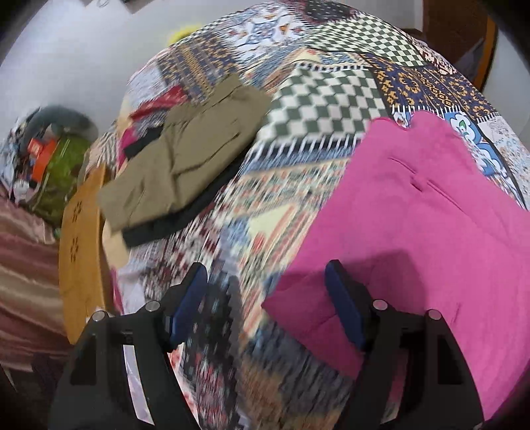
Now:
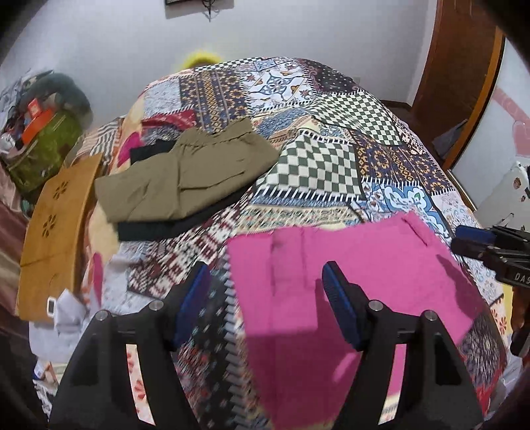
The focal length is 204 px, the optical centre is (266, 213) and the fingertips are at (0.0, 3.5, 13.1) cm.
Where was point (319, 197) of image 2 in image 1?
[340, 144]
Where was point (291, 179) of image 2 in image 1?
[294, 127]
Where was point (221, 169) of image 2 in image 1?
[213, 139]
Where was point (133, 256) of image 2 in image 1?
[141, 263]
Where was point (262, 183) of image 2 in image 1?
[255, 142]
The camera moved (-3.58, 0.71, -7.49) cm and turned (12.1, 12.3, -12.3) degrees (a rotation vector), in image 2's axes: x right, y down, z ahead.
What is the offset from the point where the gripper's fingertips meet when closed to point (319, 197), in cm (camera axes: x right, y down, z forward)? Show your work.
Same point in image 1: (340, 144)
Lens distortion: too large to triangulate
Depth by eye ≈ 28.6 cm
Right of the camera ≈ 7.7 cm
Down from the camera ≈ -2.2 cm
Offset = (right, down, depth) - fingertips = (7.7, -2.2, 28.6) - (0.0, 3.5, 13.1) = (7.7, -5.7, 15.5) cm
If I closed now, would that point be between the fingertips? no
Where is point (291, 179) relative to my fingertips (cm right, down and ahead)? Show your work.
Same point in image 1: (294, 127)
Lens distortion: small
Corrected for the turn = (294, 127) rotated by (-12.1, -12.3, 12.3) degrees = (262, 178)
Shift in x = 262 - 291 = -29 px
Pixels from centre = 262 - 266 = -4 px
Depth = (focal length × move right - pixels from centre × move ahead) / shift = (204 × (-3.58) - (-4) × (-7.49)) / (-29) = (-730.32 - 29.96) / (-29) = -760.28 / (-29) = 26.2 cm
Right of the camera ≈ 3.4 cm
Down from the camera ≈ -4.4 cm
Offset = (right, down, depth) - fingertips = (3.4, -4.4, 26.2) - (0.0, 3.5, 13.1) = (3.4, -7.9, 13.1) cm
If I closed now, would that point be between the fingertips? no
